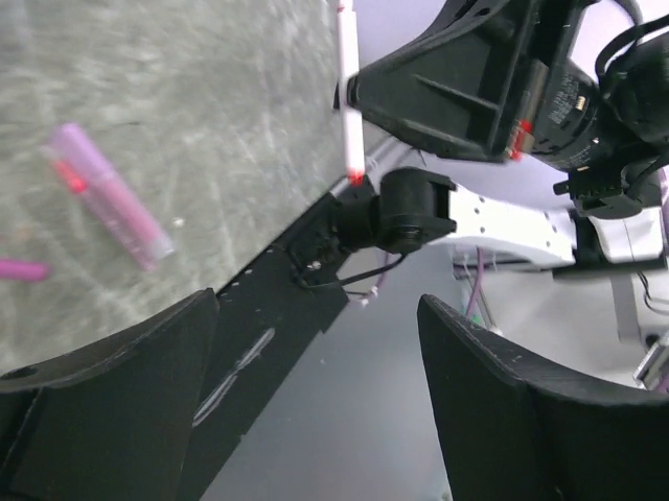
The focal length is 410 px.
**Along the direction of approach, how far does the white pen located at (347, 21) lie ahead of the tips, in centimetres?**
10.8 centimetres

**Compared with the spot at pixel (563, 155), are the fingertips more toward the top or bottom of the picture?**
bottom

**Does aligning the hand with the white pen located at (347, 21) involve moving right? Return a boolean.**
true

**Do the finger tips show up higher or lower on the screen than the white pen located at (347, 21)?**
lower

